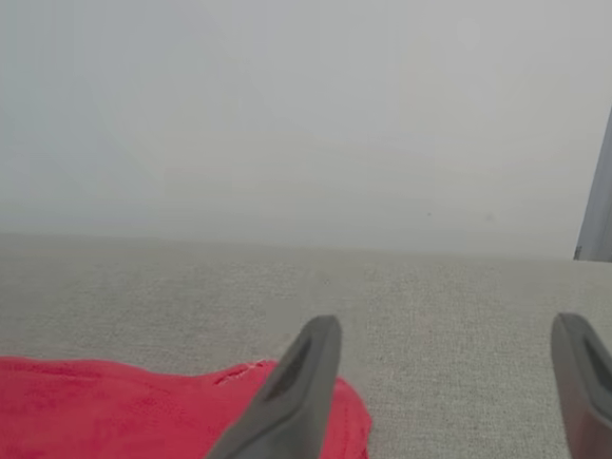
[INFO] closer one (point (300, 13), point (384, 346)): point (384, 346)
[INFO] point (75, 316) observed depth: 337 mm
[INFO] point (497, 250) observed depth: 561 mm
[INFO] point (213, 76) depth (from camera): 517 mm
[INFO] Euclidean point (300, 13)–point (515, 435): 394 mm
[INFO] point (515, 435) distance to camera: 230 mm
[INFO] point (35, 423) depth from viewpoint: 259 mm
